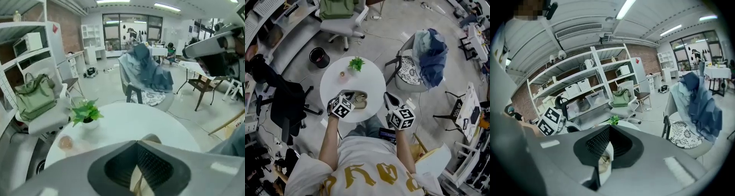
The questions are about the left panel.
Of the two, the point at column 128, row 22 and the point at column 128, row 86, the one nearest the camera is the point at column 128, row 86.
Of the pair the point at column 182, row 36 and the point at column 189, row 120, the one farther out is the point at column 182, row 36.
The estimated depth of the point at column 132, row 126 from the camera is twenty-eight centimetres.
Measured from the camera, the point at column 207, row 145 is sixty-one centimetres away.
